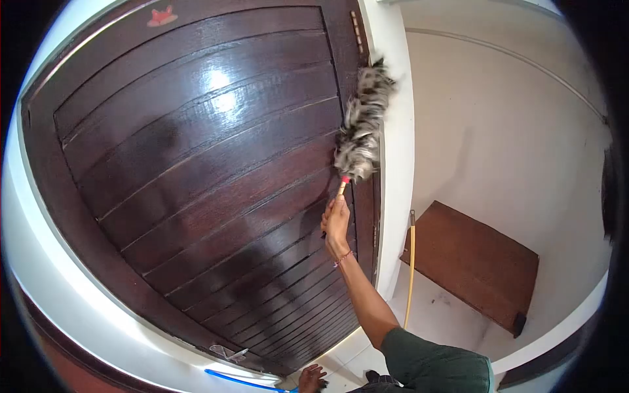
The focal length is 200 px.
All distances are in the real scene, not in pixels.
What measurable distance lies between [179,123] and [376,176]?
584 mm

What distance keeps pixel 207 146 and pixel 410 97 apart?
0.647m

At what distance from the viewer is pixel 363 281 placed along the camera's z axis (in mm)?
410

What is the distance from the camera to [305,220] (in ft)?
1.823

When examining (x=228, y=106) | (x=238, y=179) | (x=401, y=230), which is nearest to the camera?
(x=228, y=106)

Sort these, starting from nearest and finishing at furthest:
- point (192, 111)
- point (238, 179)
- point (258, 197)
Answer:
1. point (192, 111)
2. point (238, 179)
3. point (258, 197)

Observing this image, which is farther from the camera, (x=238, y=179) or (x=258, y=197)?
(x=258, y=197)

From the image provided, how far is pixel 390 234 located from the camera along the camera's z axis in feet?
2.801

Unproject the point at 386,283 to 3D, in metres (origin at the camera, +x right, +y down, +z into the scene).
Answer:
(0.484, 0.572, 1.146)

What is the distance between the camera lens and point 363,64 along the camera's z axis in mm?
436

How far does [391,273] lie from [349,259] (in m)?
0.846

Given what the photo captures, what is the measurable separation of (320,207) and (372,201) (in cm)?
23.7

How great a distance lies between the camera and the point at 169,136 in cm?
29.4

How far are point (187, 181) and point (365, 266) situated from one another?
2.713 feet

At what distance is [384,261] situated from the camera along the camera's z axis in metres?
0.942

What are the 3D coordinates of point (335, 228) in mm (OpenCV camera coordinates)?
(56, 77, 463)

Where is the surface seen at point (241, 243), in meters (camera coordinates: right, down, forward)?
(-0.171, 0.118, 0.466)

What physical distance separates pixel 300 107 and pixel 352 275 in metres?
0.395

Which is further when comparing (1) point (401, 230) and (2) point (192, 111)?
(1) point (401, 230)

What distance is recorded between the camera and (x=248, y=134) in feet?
1.220

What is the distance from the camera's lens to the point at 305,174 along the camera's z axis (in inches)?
19.30

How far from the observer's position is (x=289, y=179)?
0.471 m

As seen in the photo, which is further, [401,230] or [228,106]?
[401,230]
